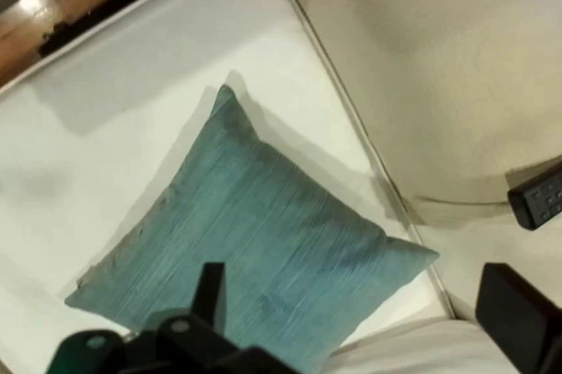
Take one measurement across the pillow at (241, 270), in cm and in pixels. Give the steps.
True size ~ 30.7 cm
Edges: (156, 202), (337, 347)
Size in pixels = sqrt((337 - 156)**2 + (347 - 202)**2) = 232 px
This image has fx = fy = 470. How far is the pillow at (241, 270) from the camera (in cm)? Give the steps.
Distance = focal length * true size / size in pixels = 470 * 30.7 / 232 = 62.2 cm
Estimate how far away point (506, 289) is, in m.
0.142
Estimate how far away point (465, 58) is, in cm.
50.6
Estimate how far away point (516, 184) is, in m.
0.557
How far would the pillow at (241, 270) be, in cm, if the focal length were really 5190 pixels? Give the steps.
Distance = focal length * true size / size in pixels = 5190 * 30.7 / 232 = 686.8 cm
